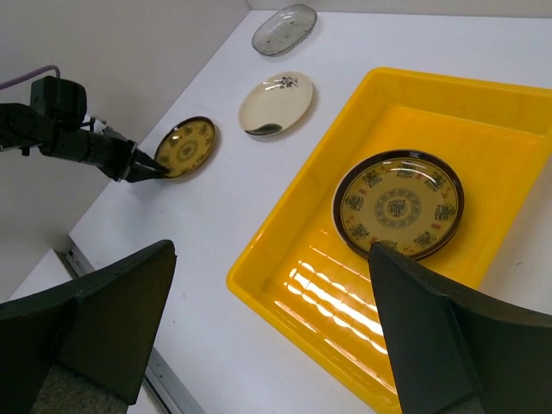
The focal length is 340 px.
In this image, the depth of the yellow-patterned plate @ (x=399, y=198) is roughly 16.5 inches.
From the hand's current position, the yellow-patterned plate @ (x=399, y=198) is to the right.
